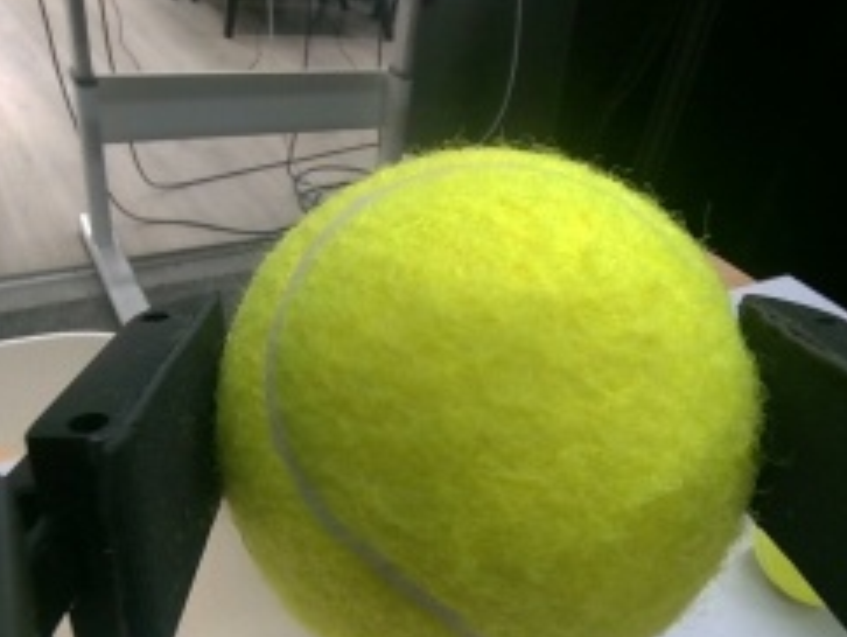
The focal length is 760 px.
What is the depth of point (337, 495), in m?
0.086
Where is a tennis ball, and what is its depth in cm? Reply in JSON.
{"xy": [488, 390], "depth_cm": 8.2}
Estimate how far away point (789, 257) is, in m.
1.418
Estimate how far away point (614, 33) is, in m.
1.610
